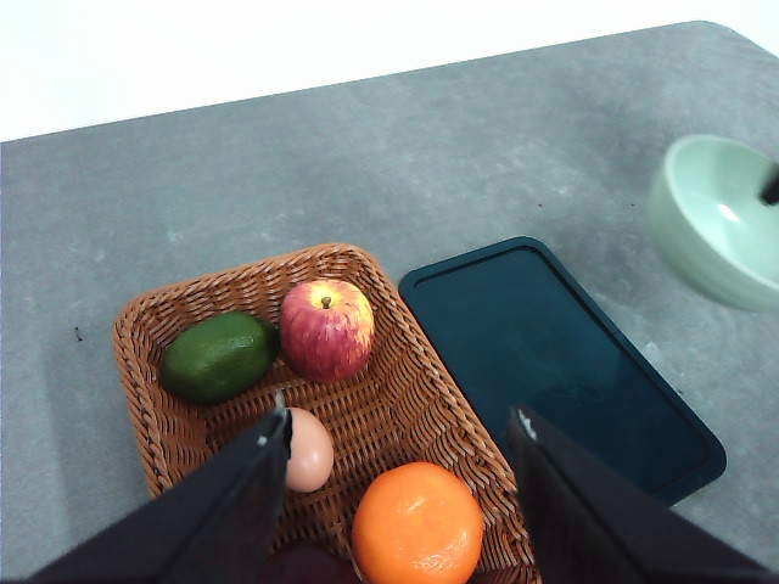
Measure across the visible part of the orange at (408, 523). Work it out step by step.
Actual span: about 7.6 cm
Opposite edges: (353, 523), (482, 523)
Span in the image = 482 - 353 = 129 px
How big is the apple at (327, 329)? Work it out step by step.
Actual span: about 7.6 cm
Opposite edges: (327, 279), (327, 381)
Span in the image = 381 - 279 = 102 px
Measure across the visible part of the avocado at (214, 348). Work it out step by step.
Actual span: about 5.7 cm
Opposite edges: (200, 322), (238, 392)
Span in the image = sqrt((238 - 200)^2 + (392 - 322)^2) = 80 px
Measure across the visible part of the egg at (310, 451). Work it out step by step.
Actual span: about 4.9 cm
Opposite edges: (309, 492), (312, 415)
Span in the image = sqrt((312 - 309)^2 + (492 - 415)^2) = 77 px
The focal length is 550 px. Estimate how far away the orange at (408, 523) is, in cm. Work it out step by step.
Distance = focal length * actual span / span in the image = 550 * 7.6 / 129 = 32.4 cm
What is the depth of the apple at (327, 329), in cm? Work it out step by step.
Distance = focal length * actual span / span in the image = 550 * 7.6 / 102 = 41.0 cm
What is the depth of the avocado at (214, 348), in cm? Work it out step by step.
Distance = focal length * actual span / span in the image = 550 * 5.7 / 80 = 39.2 cm
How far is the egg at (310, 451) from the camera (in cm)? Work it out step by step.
Distance = focal length * actual span / span in the image = 550 * 4.9 / 77 = 35.0 cm
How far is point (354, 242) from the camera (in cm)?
55.3
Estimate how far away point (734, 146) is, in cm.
42.5
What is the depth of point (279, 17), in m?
0.647
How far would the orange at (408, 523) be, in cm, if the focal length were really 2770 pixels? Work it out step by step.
Distance = focal length * actual span / span in the image = 2770 * 7.6 / 129 = 163.2 cm
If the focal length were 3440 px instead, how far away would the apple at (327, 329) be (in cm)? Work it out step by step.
Distance = focal length * actual span / span in the image = 3440 * 7.6 / 102 = 256.3 cm
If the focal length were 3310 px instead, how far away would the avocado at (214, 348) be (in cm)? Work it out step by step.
Distance = focal length * actual span / span in the image = 3310 * 5.7 / 80 = 235.8 cm
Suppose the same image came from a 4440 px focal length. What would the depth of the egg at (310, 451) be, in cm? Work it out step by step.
Distance = focal length * actual span / span in the image = 4440 * 4.9 / 77 = 282.5 cm
